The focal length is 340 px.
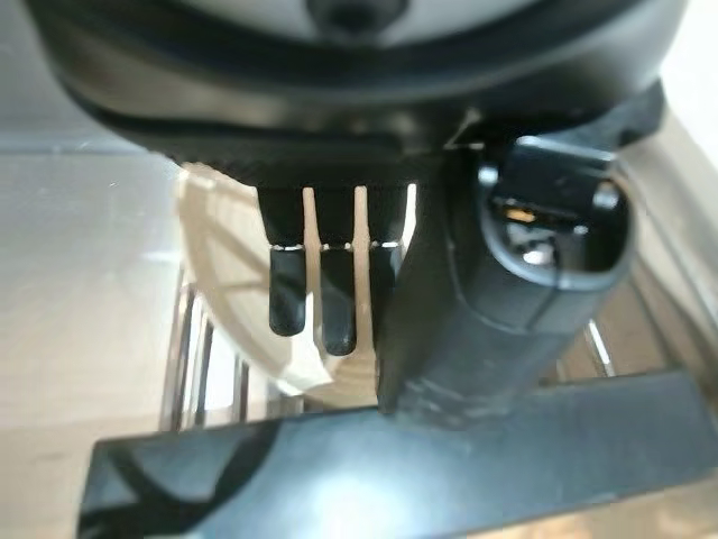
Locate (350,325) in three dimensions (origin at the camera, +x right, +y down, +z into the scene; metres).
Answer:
(-0.009, 0.016, 0.128)

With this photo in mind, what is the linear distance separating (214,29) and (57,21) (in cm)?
1.9

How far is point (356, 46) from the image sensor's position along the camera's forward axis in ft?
0.147

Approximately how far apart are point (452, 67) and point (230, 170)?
0.049m

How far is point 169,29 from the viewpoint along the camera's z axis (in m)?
0.043

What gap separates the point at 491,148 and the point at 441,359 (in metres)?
0.036

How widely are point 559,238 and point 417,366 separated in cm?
3.4

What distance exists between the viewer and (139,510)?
0.106 m

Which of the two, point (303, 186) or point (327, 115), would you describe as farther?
point (303, 186)

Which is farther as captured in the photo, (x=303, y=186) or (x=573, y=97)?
(x=303, y=186)

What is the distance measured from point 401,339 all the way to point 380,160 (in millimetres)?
35

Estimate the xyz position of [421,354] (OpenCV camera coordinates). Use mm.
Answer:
(9, 13, 64)

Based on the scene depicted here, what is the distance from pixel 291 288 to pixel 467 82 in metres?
0.105

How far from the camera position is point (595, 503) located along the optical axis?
0.360 ft

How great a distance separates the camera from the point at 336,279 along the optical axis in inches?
5.37

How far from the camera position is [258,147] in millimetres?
59

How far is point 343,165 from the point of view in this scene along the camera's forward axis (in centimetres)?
6.7

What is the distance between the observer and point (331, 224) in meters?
0.131

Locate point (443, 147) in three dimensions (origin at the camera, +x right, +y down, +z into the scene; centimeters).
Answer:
(1.1, -2.3, 5.6)

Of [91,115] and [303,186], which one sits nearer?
[91,115]

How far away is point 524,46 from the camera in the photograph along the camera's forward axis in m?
0.042
